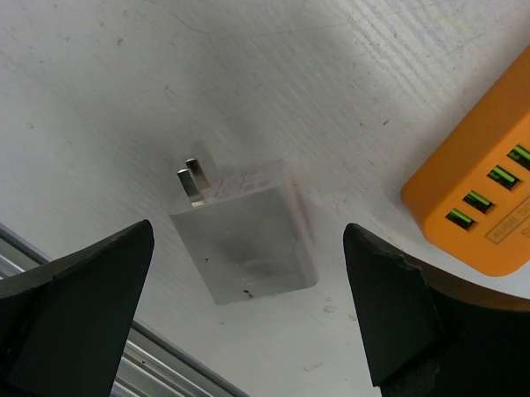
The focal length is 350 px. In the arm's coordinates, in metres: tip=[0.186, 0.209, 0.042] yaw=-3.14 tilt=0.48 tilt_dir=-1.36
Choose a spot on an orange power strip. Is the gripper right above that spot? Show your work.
Orange power strip: pixel (473, 199)
Where the gripper would land: (247, 229)
Error right in the image: about 0.091 m
Error up in the image: about 0.018 m
Image right, in the arm's axes = (cos(yaw), sin(yaw)) = (cos(-3.14), sin(-3.14)) = (-1.000, -0.002)
Image up, in the arm's axes = (-sin(yaw), cos(yaw)) = (0.002, -1.000)
Move = error right * image right + error up * image up = 0.091 * (-1.000, -0.002) + 0.018 * (0.002, -1.000) = (-0.091, -0.018) m
New position = tip + move = (0.186, 0.209) + (-0.091, -0.018) = (0.095, 0.191) m
Distance to move = sqrt((-0.091)^2 + (-0.018)^2) = 0.093 m
Lined up (within 0.02 m)? 0.093 >= 0.02, so no
